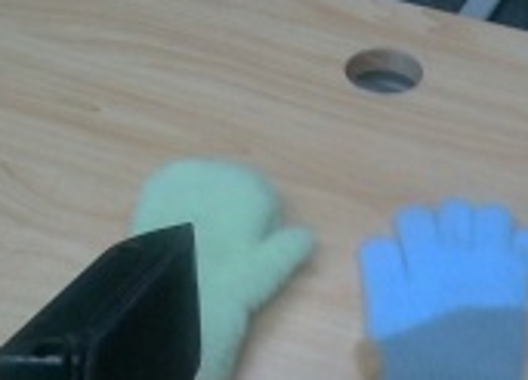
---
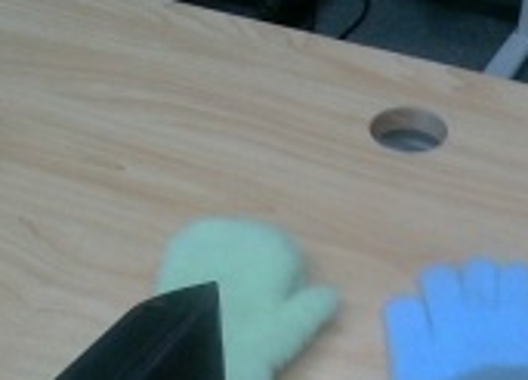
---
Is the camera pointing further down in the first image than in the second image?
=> Yes
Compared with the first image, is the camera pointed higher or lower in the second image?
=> Higher
